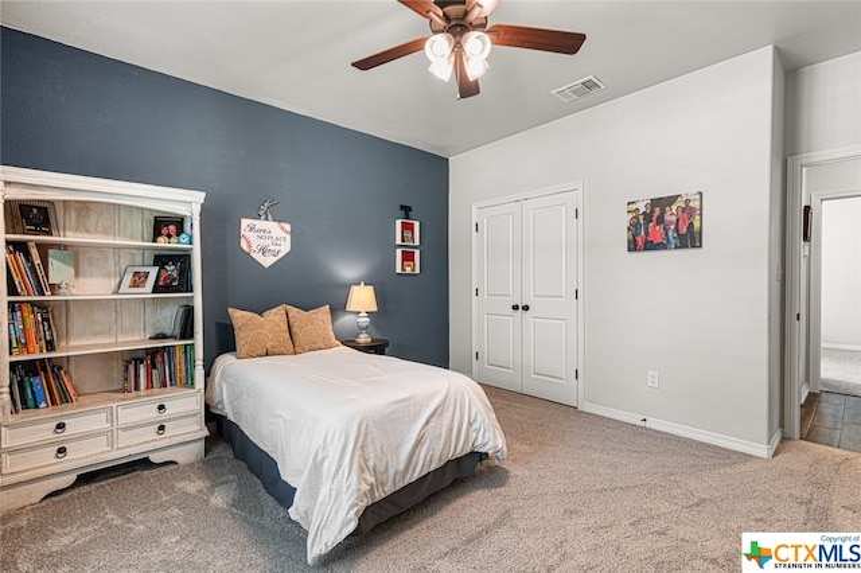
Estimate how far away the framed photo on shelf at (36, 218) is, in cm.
234.2
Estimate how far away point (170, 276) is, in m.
2.773
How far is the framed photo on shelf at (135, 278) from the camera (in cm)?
270.5
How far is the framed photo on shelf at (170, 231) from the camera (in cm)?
277.1
